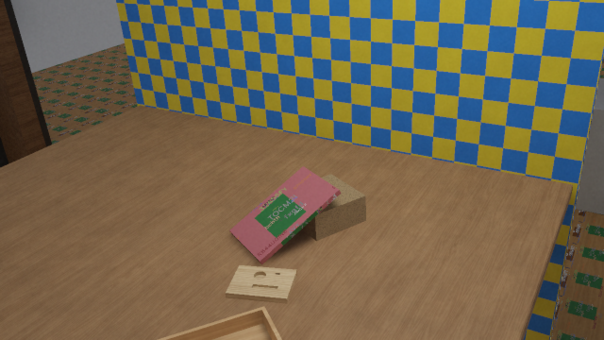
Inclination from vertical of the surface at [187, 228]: 90°
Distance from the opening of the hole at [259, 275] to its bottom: 0.7 centimeters
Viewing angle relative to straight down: 63°
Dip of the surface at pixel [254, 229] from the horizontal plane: 26°
